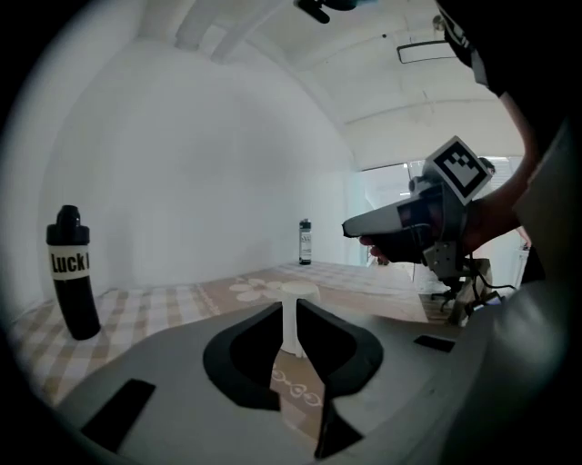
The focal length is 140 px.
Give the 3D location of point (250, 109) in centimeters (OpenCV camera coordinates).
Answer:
(-21.9, -66.1, 57.9)

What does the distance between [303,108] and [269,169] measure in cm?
82.4

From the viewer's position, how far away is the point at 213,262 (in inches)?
18.53

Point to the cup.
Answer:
(294, 331)

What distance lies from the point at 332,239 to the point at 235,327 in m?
1.245

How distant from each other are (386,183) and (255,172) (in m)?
2.652

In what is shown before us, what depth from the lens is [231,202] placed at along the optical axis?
533mm

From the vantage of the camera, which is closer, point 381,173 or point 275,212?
point 275,212

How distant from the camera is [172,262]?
36.2 cm

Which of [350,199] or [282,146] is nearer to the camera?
[282,146]

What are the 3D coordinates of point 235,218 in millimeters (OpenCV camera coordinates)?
(-231, -55, 549)

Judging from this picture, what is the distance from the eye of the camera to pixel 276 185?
727mm

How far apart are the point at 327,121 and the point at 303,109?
552 mm

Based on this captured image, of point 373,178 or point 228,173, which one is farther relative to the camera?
point 373,178

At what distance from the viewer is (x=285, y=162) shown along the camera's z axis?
2.553 ft

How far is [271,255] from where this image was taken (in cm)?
69.2

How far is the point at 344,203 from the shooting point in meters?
1.499

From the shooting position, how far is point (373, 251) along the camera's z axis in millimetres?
188
